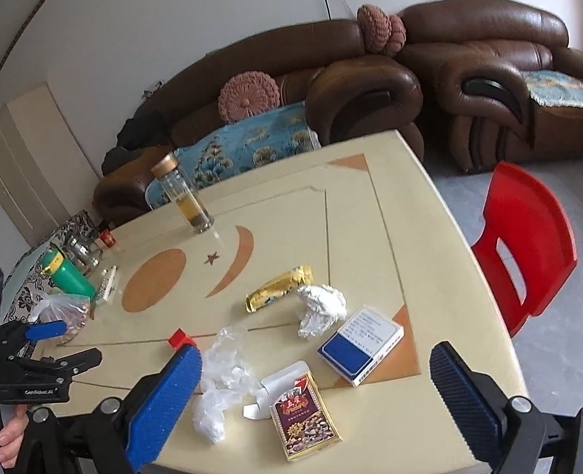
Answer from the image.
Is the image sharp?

Yes, the picture is mostly sharp and evenly lit.

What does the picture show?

A gripper with blue fingers reaches over a cream table scattered with small boxes, wrappers and crumpled plastic, with brown sofas and a red chair around it.

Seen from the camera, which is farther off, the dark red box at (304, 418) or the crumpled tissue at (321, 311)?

crumpled tissue

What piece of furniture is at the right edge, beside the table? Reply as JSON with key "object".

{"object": "red chair"}

